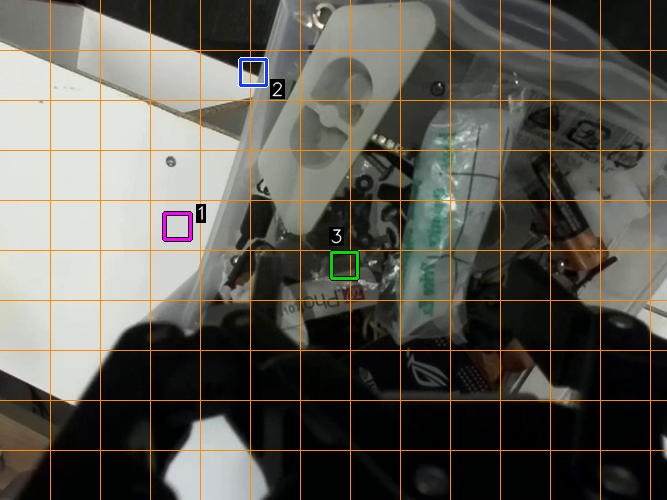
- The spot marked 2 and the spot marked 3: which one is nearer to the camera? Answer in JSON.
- {"value": "spot marked 3"}
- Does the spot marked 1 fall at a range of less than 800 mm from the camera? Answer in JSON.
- {"value": true}
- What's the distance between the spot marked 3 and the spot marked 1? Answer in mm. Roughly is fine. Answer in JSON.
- {"value_mm": 192}
